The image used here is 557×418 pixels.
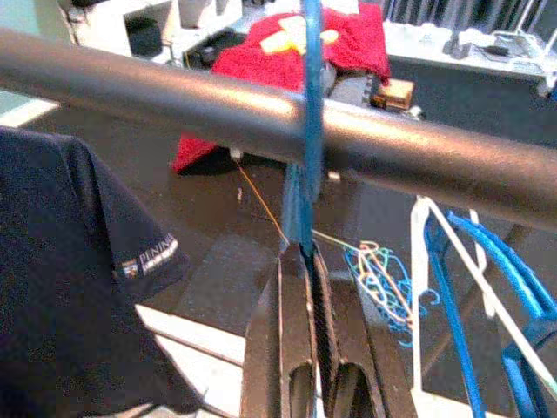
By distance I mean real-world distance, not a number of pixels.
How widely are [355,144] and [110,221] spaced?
32.6 cm

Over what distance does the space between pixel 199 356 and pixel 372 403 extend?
1007 millimetres

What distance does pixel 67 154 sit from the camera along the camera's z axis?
12.87 inches

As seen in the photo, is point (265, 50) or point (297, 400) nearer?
point (297, 400)

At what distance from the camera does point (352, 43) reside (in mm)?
1382

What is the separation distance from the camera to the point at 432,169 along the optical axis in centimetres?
8.7

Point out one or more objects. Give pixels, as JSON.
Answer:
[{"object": "rail", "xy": [175, 97]}, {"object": "blue hanger", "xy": [306, 131]}]

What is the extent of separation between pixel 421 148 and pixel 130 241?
0.344 m

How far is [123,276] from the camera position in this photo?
1.226 feet

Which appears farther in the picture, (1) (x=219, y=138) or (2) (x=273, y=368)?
(1) (x=219, y=138)

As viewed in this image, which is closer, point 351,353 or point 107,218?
point 351,353

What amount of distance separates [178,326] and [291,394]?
1.055m

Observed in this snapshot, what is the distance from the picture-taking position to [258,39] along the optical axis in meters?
1.400

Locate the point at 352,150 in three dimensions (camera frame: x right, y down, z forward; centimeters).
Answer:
(1.8, -1.4, 8.7)

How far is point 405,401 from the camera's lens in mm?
65

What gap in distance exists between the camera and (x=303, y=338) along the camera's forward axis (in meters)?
0.070

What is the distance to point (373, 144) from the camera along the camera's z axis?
87mm

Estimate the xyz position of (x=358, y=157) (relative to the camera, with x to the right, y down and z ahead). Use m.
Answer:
(0.020, -0.012, 0.087)
